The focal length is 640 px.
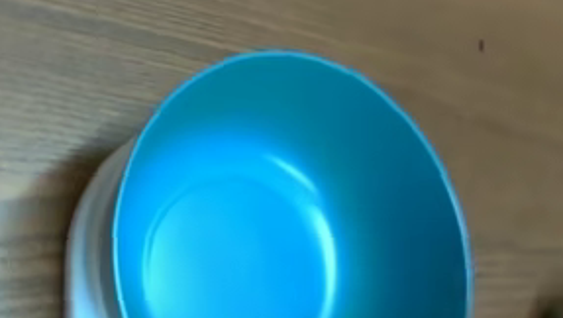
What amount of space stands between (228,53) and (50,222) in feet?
0.483

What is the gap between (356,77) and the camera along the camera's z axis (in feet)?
0.914

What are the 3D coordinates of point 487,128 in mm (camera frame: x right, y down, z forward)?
(152, -22, 494)

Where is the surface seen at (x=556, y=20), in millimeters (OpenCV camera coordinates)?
(237, -119, 587)

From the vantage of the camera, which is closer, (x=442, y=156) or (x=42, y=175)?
(x=42, y=175)

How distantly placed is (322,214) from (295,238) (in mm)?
20

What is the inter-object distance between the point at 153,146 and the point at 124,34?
0.118 meters

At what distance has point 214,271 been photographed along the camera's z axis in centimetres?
29.0

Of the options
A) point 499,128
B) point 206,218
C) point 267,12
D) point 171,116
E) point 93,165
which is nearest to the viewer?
point 171,116

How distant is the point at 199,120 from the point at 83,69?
0.092 meters

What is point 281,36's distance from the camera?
15.95 inches

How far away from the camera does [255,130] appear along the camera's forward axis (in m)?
0.297

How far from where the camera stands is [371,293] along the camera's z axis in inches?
12.47

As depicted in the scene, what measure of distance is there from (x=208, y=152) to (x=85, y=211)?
6.2 centimetres

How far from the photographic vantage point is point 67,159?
0.307 m

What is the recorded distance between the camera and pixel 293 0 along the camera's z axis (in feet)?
1.376

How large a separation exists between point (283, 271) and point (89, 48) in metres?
0.153

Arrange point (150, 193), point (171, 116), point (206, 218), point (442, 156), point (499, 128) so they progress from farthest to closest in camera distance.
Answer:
point (499, 128) > point (442, 156) > point (206, 218) > point (150, 193) > point (171, 116)

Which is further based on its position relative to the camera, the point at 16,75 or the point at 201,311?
the point at 16,75

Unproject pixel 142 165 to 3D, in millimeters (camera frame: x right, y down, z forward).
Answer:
(-56, 3, 255)

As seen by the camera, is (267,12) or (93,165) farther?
(267,12)

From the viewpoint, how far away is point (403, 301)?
0.306 metres

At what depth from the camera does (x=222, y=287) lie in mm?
291
